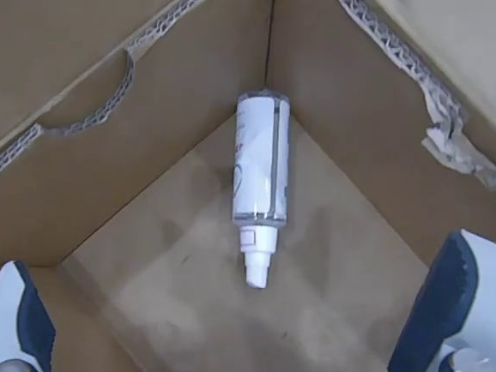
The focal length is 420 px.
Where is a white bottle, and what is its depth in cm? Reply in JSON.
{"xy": [260, 180], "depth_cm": 27.5}
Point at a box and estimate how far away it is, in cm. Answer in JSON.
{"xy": [16, 1], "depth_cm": 14.3}
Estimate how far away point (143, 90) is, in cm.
22.1
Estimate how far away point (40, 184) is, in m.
0.218
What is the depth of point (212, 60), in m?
0.246
